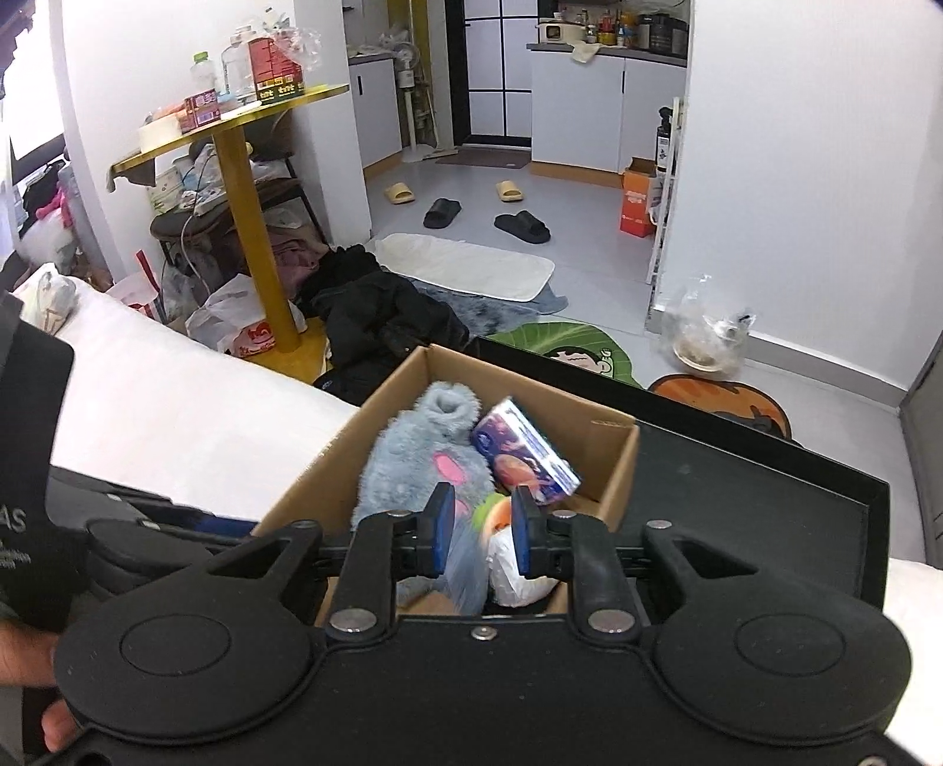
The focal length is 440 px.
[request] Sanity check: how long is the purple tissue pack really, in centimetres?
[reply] 7.1
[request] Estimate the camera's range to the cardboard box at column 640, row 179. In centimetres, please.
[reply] 150.2
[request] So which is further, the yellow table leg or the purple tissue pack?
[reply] yellow table leg
